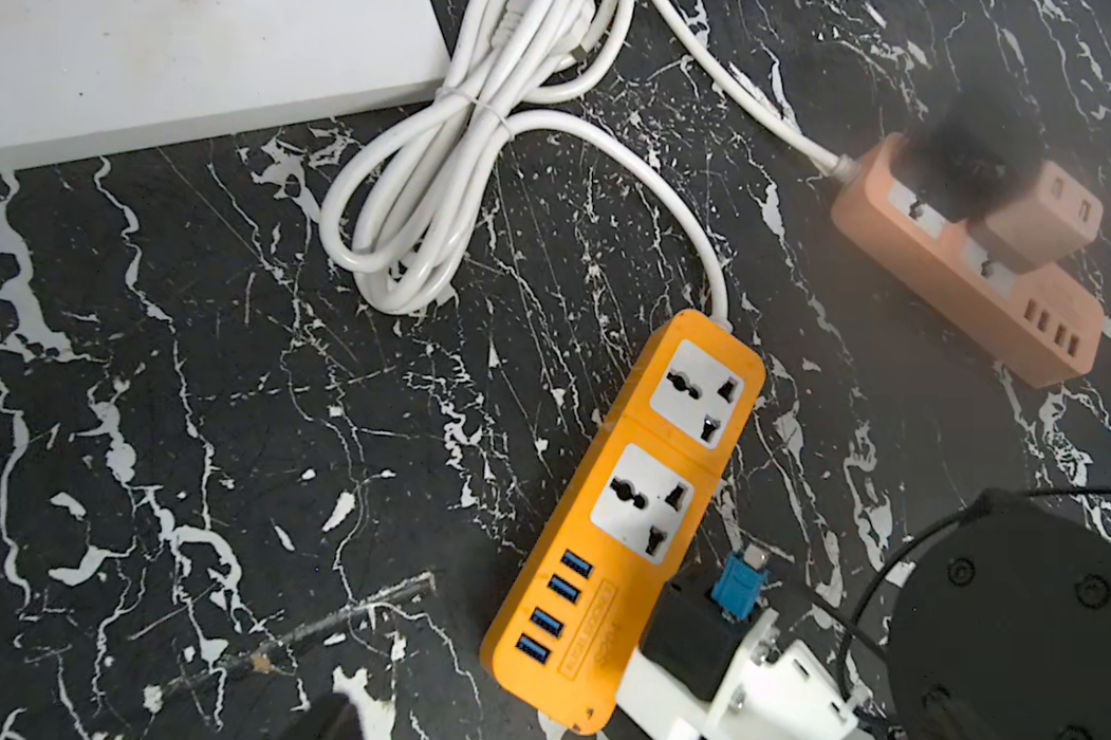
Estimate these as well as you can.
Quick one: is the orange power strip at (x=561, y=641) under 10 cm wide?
Yes
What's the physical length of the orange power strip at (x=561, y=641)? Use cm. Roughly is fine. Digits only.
15
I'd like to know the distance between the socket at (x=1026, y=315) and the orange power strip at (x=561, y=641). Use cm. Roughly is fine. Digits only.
28
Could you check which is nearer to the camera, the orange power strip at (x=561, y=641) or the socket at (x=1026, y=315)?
orange power strip
